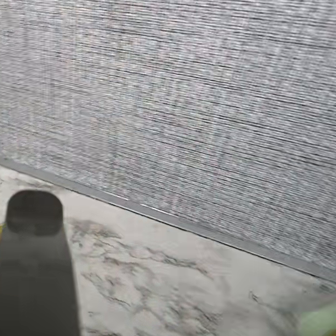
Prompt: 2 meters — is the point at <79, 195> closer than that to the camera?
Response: Yes

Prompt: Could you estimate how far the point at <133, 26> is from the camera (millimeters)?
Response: 559 millimeters

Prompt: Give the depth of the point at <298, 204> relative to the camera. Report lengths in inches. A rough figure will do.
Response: 26 inches

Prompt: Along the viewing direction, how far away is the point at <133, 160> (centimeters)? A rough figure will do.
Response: 69 centimeters

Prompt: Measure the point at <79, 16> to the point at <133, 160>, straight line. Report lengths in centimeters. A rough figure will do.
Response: 25 centimeters

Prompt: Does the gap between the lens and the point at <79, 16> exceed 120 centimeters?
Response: No

